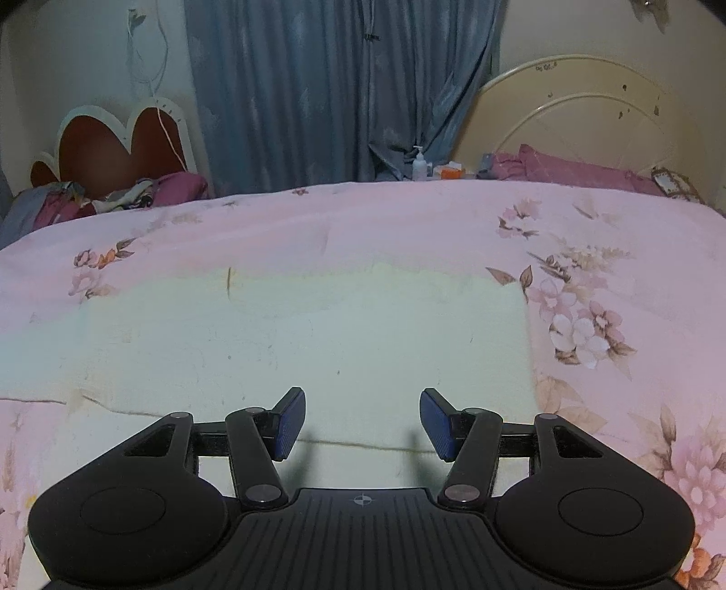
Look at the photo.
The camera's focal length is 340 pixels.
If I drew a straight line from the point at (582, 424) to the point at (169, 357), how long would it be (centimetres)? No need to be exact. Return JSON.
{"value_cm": 35}
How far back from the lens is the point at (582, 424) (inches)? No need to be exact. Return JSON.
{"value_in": 8}
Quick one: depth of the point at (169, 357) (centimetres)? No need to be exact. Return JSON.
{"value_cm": 27}
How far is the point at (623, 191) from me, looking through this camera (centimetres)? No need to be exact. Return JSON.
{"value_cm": 48}
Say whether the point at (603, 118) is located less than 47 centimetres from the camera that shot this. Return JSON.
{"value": false}
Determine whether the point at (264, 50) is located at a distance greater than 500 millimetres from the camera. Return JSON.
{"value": true}
